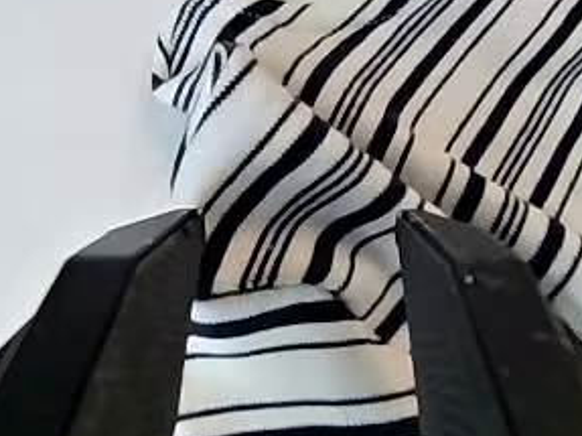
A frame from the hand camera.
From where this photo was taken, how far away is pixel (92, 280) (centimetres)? 7.1
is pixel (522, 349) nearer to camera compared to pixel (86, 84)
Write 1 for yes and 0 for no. 1
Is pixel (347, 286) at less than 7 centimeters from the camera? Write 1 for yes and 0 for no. 0
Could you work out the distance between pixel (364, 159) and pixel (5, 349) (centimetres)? 7.5
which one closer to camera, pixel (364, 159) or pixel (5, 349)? pixel (5, 349)
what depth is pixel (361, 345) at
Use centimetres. 12.3
